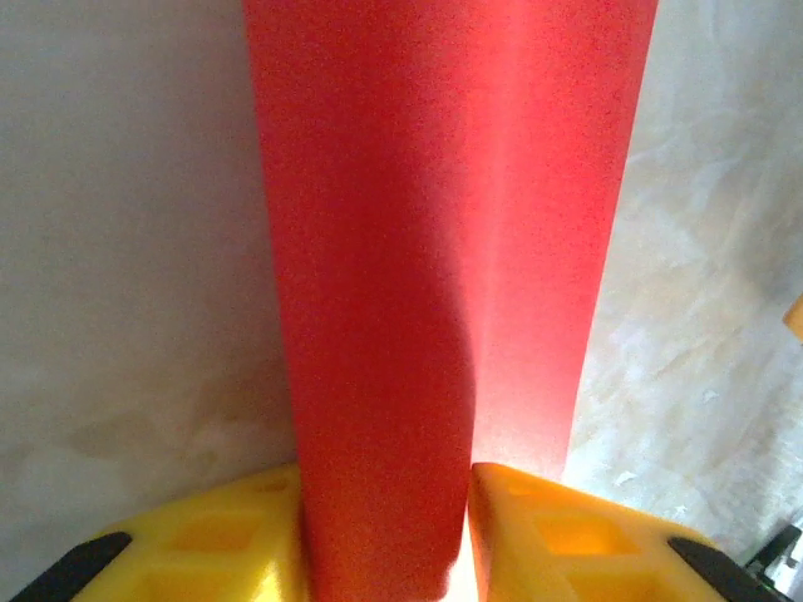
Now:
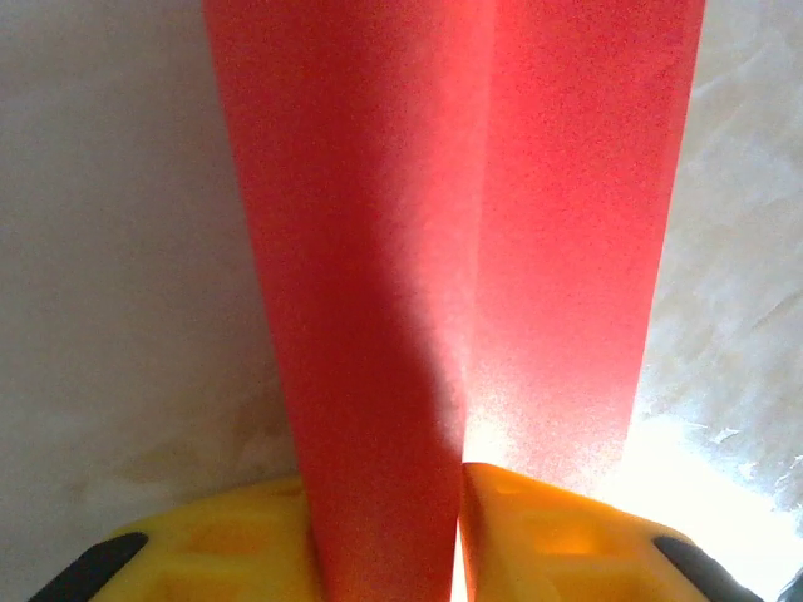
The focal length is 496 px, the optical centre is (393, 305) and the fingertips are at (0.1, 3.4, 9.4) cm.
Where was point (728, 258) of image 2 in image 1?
[639, 310]
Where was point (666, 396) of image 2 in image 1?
[580, 433]
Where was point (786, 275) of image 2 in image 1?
[680, 333]
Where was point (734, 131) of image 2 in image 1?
[651, 201]
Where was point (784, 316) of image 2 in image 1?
[677, 371]
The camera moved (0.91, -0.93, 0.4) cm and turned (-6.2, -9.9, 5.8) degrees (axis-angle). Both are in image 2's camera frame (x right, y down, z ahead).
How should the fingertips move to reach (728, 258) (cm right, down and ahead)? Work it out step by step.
Match in image 1: (639, 310)
Lens distortion: small
Corrected for the turn = (639, 310) rotated by (6.2, 9.9, -5.8) degrees = (756, 221)
Parallax in y = 221 - 258 = -37 px
Pixels from centre = 221 - 305 = -84 px
Depth = (focal length * move down - pixels from centre * move ahead) / parallax = (496 * (-0.93) - (-84) * 0.4) / (-37) = (-461.28 - (-33.6)) / (-37) = -427.68 / (-37) = 11.6 cm
Right of the camera = (x - centre x) * depth / focal length = (728 - 393) * 11.6 / 496 = 7.8 cm
Down from the camera = (y - centre y) * depth / focal length = (258 - 305) * 11.6 / 496 = -1.1 cm
Offset = (right, down, depth) - fingertips = (7.8, -1.1, 11.6) - (0.1, 3.4, 9.4) = (7.7, -4.5, 2.2) cm
Between the fingers? no
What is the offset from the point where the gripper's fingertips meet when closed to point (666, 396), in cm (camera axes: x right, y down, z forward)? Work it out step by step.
Match in image 1: (580, 433)
Lens distortion: small
Corrected for the turn = (580, 433) rotated by (6.2, 9.9, -5.8) degrees = (691, 360)
Parallax in y = 360 - 396 = -36 px
Pixels from centre = 360 - 305 = 55 px
Depth = (focal length * move down - pixels from centre * move ahead) / parallax = (496 * (-0.93) - 55 * 0.4) / (-36) = (-461.28 - 22) / (-36) = -483.28 / (-36) = 13.4 cm
Right of the camera = (x - centre x) * depth / focal length = (666 - 393) * 13.4 / 496 = 7.4 cm
Down from the camera = (y - centre y) * depth / focal length = (396 - 305) * 13.4 / 496 = 2.5 cm
Offset = (right, down, depth) - fingertips = (7.4, 2.5, 13.4) - (0.1, 3.4, 9.4) = (7.3, -0.9, 4.0) cm
Between the fingers? no
